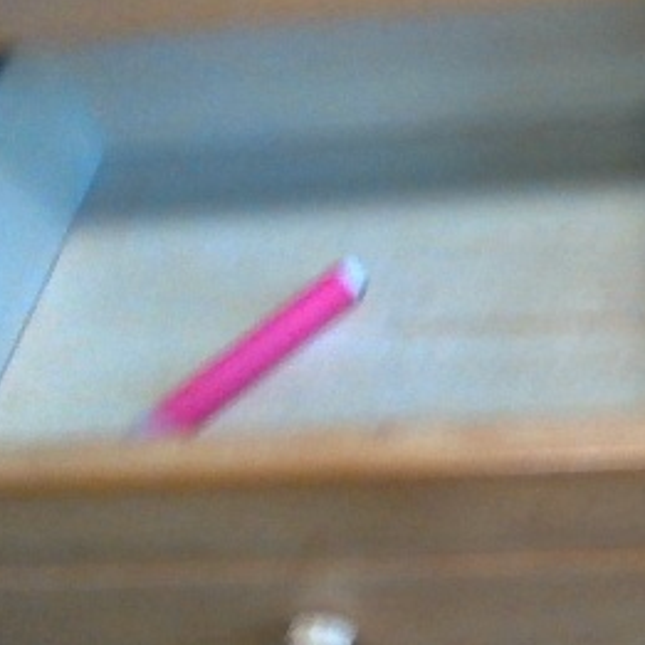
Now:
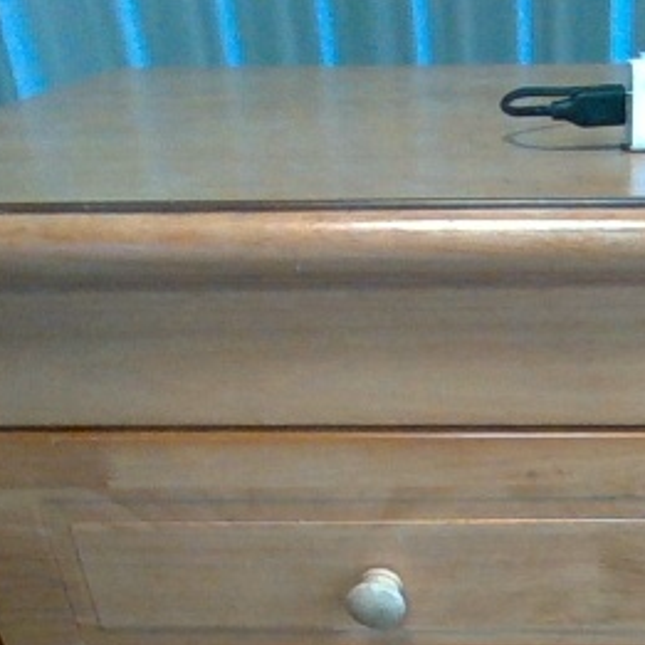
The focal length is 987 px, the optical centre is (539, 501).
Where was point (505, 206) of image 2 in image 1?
out of view
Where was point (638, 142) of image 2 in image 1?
out of view
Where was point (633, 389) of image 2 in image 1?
out of view
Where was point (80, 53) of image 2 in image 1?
out of view
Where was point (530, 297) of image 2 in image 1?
out of view
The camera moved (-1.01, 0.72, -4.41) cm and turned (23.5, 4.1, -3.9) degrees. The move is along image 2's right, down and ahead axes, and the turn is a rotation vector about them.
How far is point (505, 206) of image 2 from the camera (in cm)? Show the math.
Same point in image 1: out of view, so can't triangulate
Depth by eye ≈ 35.6 cm
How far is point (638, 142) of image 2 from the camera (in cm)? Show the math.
Same point in image 1: out of view, so can't triangulate
Depth by eye ≈ 42.6 cm
